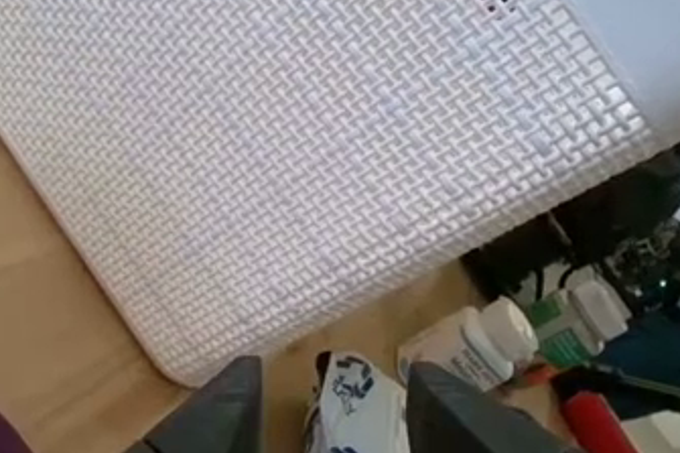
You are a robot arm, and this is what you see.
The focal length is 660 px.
From the jaws, how far left or right is the bottle at <480, 342>?
115 mm to the right.
find the forward offset of the bottle at <480, 342> from the fingertips along the tool axis
Approximately 290 mm.
